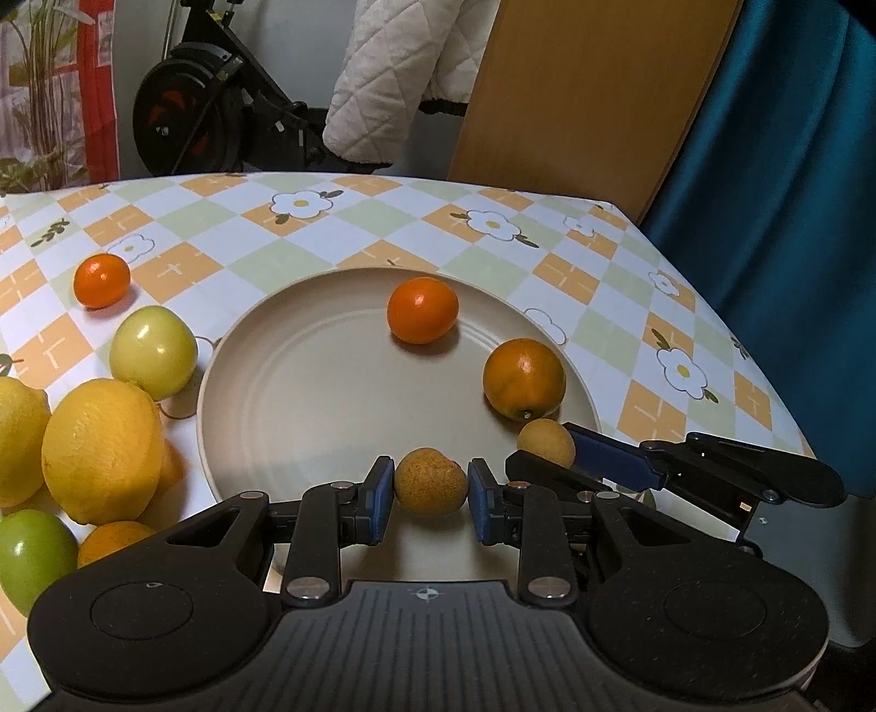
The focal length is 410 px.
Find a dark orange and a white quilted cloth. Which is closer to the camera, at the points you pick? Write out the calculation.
Dark orange: pixel (424, 305), depth: about 21.9 cm
White quilted cloth: pixel (409, 50), depth: about 53.1 cm
Comparison: 21.9 < 53.1
Answer: dark orange
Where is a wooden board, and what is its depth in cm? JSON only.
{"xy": [588, 95], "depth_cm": 43.7}
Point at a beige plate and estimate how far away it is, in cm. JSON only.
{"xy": [308, 389], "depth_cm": 20.1}
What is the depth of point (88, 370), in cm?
17.6
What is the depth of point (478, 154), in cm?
54.9
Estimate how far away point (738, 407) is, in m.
0.28
